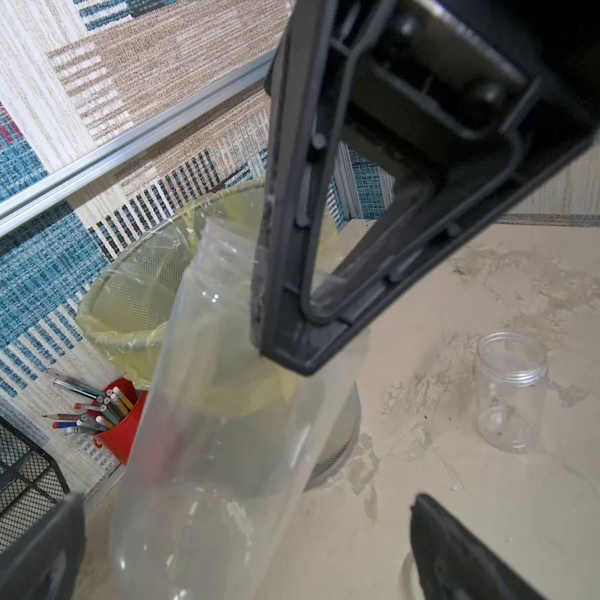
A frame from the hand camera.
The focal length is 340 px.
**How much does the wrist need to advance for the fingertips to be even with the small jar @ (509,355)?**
0.203 m

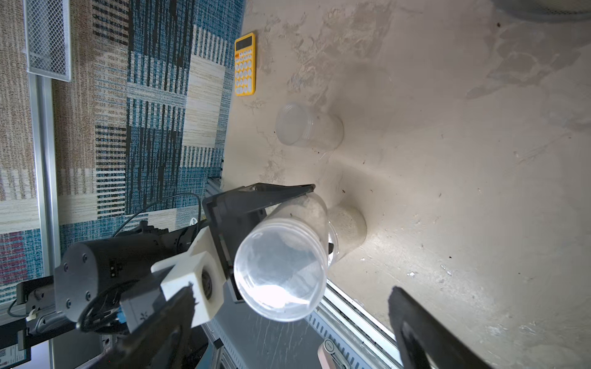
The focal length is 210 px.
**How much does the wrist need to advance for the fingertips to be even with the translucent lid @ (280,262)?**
0.023 m

